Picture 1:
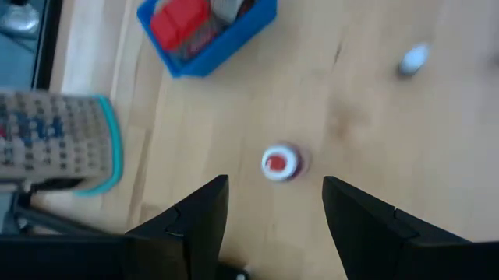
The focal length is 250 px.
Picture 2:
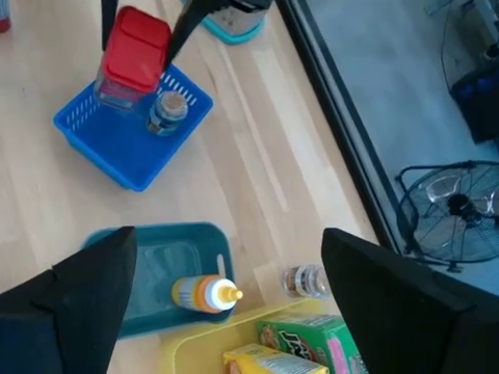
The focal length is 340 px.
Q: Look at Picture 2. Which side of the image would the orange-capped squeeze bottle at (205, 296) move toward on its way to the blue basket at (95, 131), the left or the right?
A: Left.
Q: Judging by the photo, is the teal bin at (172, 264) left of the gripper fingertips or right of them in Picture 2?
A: Left.
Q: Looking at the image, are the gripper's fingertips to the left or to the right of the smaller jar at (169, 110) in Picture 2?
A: Right.
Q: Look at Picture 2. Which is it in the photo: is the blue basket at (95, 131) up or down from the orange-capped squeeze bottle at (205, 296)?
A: Up.
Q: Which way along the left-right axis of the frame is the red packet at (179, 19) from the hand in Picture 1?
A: Left.
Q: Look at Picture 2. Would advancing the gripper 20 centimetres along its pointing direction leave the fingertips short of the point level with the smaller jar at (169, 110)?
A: Yes.
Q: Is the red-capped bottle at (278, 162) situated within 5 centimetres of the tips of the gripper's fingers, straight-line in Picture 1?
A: No.
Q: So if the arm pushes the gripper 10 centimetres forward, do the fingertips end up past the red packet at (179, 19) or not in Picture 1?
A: No.
